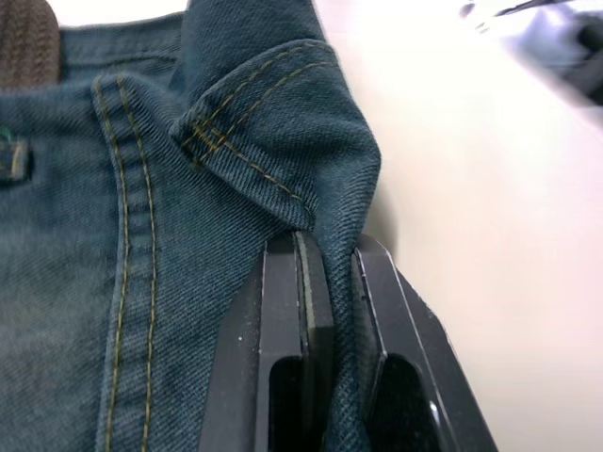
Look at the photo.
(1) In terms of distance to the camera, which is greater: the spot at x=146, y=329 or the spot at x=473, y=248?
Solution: The spot at x=473, y=248
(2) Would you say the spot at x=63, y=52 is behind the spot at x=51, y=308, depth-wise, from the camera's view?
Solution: Yes
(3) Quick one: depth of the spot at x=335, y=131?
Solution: 0.091 m
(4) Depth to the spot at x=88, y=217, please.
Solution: 0.101 m
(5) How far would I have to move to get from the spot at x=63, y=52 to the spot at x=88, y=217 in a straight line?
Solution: 0.092 m
